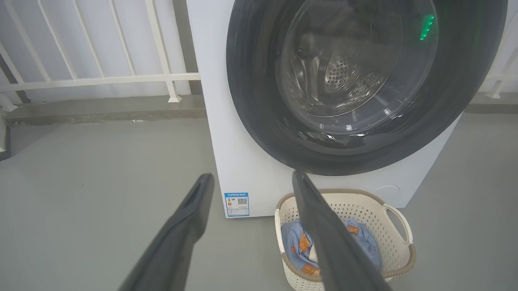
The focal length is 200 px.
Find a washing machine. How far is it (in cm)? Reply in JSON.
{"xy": [342, 79], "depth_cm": 43.1}
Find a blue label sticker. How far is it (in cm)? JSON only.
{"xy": [236, 199], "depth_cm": 54.0}
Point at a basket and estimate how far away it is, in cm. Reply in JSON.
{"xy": [353, 203], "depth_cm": 54.4}
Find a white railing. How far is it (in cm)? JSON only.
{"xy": [166, 77], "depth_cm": 99.3}
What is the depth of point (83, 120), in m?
1.00
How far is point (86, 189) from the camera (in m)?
0.69
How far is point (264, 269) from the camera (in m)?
0.49
